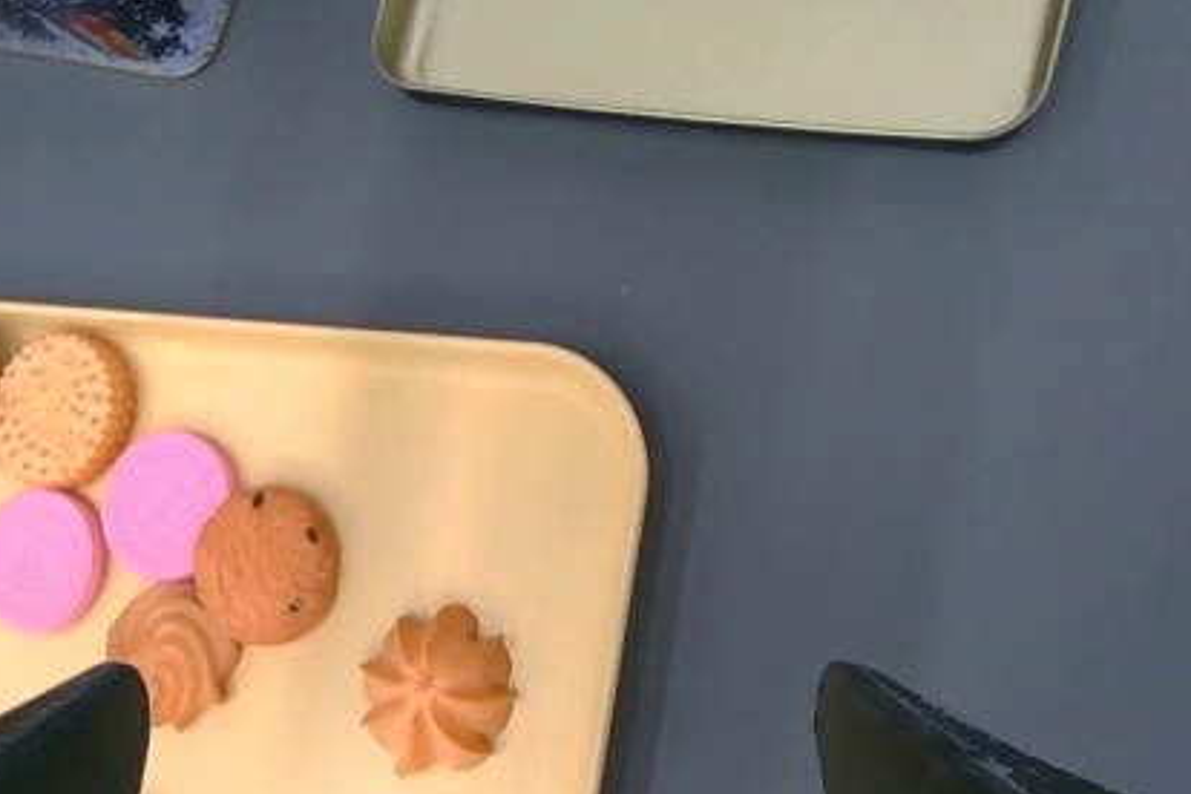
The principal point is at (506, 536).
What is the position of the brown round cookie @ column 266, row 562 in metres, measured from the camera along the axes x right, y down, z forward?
(-0.065, 0.007, 0.306)
